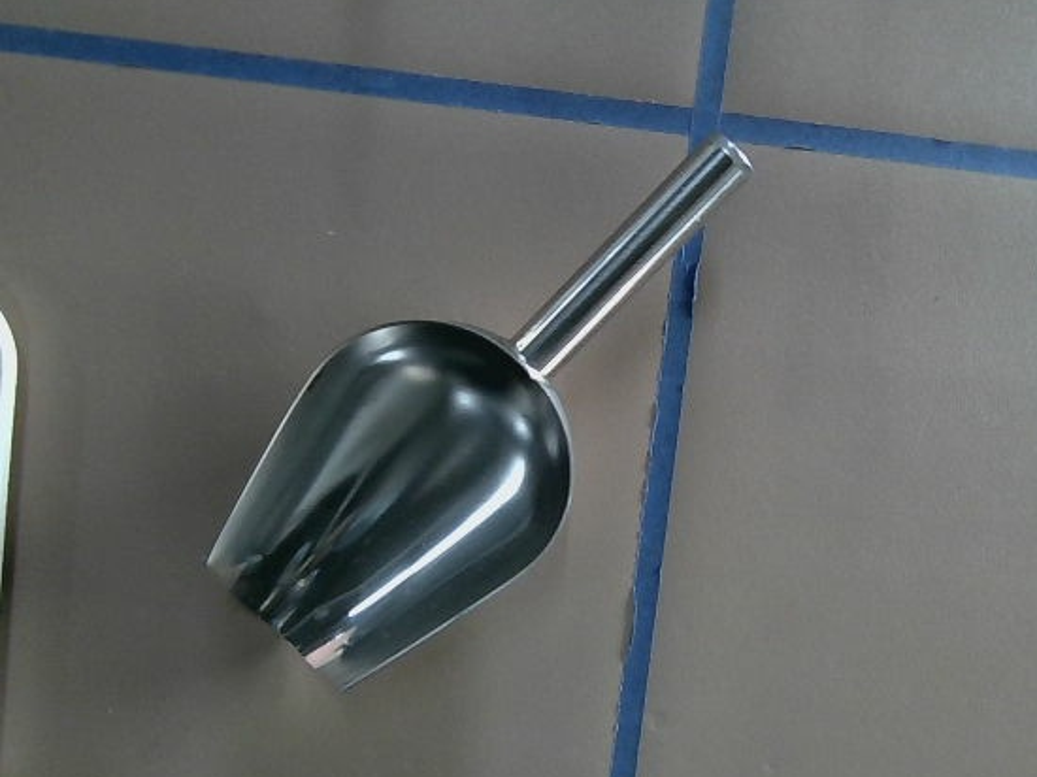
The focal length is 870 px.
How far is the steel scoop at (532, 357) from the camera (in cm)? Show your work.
True span ≈ 23.4 cm
Opposite edges: (268, 622), (739, 151)
Span in pixels = √((739 − 268)² + (622 − 151)²) = 666 px
Depth = focal length × true span ÷ span in pixels = 870 × 23.4 ÷ 666 = 30.6 cm
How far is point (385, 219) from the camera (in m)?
0.326
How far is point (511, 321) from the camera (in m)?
0.330
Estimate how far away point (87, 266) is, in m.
0.325
